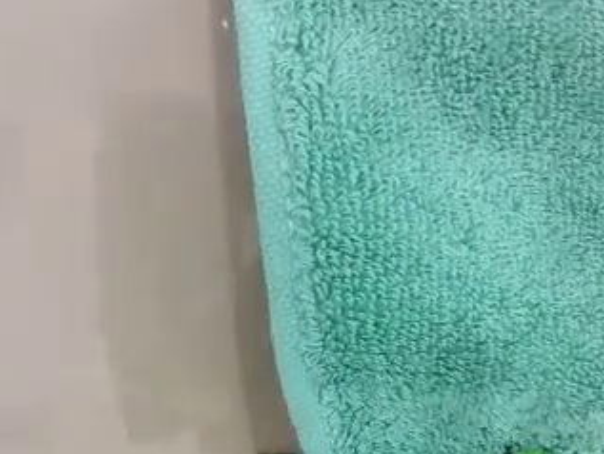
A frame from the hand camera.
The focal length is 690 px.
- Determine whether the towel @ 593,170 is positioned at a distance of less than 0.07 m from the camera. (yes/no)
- no
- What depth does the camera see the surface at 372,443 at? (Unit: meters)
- 0.133 m
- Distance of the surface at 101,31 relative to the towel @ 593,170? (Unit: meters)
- 0.093 m
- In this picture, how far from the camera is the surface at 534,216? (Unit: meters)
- 0.125 m
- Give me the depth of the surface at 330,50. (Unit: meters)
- 0.116 m
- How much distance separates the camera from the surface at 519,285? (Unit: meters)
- 0.128 m
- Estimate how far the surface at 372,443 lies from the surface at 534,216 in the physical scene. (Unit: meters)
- 0.055 m
